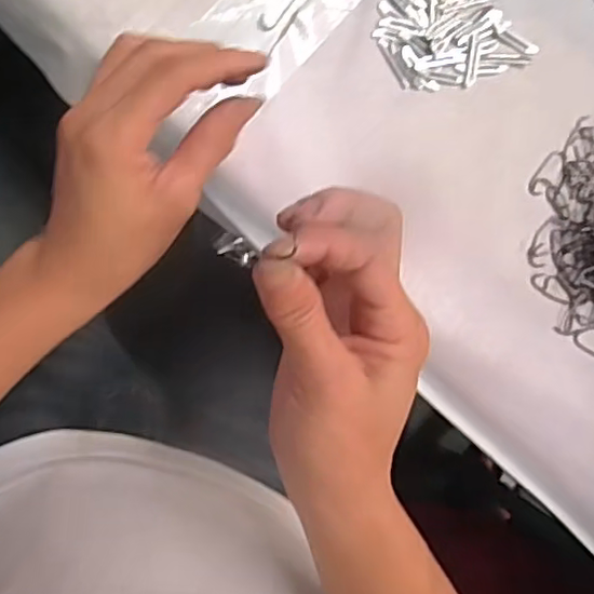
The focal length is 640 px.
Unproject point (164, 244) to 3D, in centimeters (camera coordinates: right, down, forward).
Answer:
(-6.0, -2.4, 28.0)

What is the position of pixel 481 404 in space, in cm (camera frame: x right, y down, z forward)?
(10.8, 6.1, 42.8)

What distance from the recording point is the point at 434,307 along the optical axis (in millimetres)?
421

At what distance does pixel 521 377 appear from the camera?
43.7 centimetres

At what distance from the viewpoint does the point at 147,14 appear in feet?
1.160

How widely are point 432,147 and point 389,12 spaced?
0.293ft

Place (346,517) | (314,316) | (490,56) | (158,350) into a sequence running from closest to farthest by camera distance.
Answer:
(314,316), (346,517), (490,56), (158,350)

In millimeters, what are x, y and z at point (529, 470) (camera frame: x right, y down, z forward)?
(137, 101, 439)

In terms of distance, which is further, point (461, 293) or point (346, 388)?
point (461, 293)

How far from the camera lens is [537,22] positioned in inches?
16.50

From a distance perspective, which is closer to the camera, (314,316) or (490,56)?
(314,316)

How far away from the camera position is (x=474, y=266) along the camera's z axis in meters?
0.425

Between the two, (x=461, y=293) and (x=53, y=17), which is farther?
(x=461, y=293)

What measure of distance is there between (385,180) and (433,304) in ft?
0.270

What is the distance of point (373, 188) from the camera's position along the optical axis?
1.327 ft

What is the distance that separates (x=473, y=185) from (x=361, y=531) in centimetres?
23.4

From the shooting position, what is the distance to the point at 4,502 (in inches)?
14.19

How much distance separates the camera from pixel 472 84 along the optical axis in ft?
1.346

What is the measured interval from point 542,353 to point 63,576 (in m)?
0.310

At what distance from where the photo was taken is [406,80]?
399 mm

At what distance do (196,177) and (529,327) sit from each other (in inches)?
10.24

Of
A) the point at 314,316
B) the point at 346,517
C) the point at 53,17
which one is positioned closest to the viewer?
the point at 314,316

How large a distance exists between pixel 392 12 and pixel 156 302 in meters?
0.336
